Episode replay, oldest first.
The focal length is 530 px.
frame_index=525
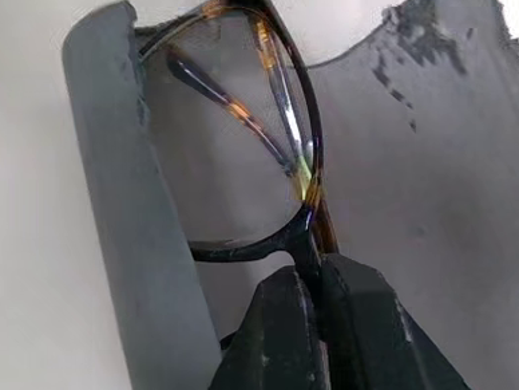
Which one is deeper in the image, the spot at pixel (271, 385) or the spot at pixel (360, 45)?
My answer is the spot at pixel (360, 45).
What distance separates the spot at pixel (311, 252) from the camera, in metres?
Approximately 0.103 metres.
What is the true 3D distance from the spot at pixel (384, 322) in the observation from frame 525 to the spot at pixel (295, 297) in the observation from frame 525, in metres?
About 0.014 metres apart.
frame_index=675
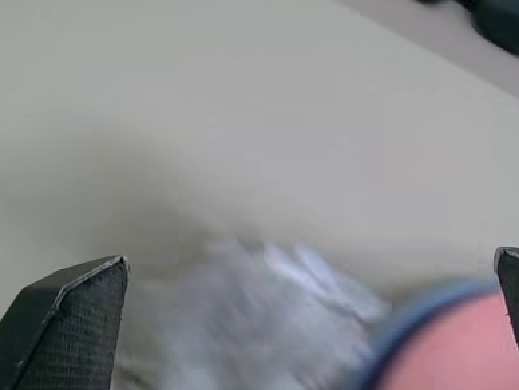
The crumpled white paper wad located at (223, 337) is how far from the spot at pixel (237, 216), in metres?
They're about 0.073 metres apart.
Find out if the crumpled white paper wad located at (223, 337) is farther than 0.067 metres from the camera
Yes.
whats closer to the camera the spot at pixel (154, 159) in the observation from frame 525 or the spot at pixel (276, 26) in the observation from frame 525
The spot at pixel (154, 159) in the observation from frame 525, by the look of it.
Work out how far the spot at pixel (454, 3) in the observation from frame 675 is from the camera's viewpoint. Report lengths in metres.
Estimated at 0.433 metres.
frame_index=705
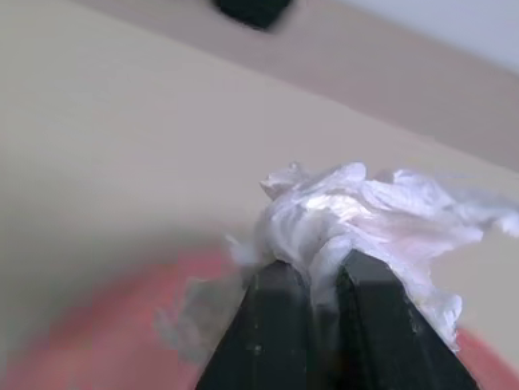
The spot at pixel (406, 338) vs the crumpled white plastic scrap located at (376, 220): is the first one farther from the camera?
No.
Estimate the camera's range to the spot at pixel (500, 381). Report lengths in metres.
I'd estimate 0.219 metres.
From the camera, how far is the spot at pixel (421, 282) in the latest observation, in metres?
Maybe 0.110 metres.
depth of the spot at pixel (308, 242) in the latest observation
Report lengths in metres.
Roughly 0.096 metres from the viewpoint.
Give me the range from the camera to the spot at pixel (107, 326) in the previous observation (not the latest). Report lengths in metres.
It's 0.090 metres away.
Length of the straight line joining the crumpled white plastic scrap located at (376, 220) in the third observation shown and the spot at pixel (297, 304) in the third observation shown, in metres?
It's about 0.043 metres.
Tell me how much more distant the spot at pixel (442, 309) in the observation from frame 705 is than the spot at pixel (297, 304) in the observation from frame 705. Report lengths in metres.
Roughly 0.034 metres farther from the camera.
